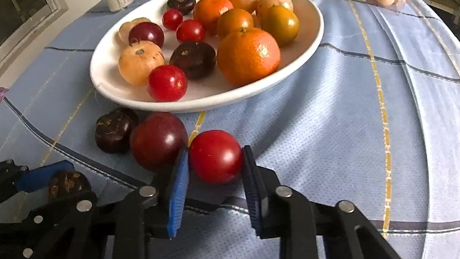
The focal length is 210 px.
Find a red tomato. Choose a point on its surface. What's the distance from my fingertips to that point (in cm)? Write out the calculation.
Where the fingertips would meet: at (216, 158), depth ~ 12.9 cm
Red tomato: at (216, 156), depth ~ 11.2 cm
Forward = object depth - fingertip depth = 11.2 - 12.9 = -1.7 cm
Right of the fingertips ~ 0.0 cm
Down from the fingertips ~ -0.6 cm
Total distance = sqrt(forward**2 + right**2 + down**2) = sqrt((-1.7)**2 + 0.0**2 + (-0.6)**2) = 1.8 cm
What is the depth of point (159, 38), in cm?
21.7
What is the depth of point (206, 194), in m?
0.127
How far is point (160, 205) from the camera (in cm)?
7.5
